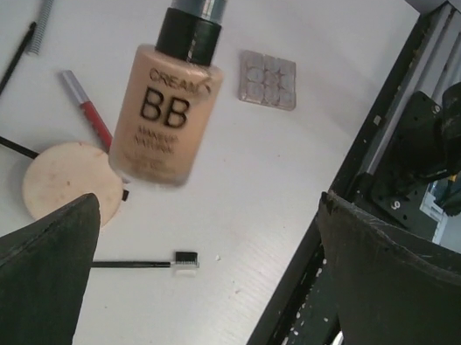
Prompt: Tap the round tan compact on its side nearest the bottle at <175, 80>. Does it scoot left or right as the camera sees it?
Response: left

Prompt: Should someone who says the round tan compact appears right of the gripper in the wrist camera view be corrected?
Response: yes

Prompt: If this photo were turned upside down, which would then appear lower in it: the round tan compact or the bottle at <175, 80>?
Response: the bottle

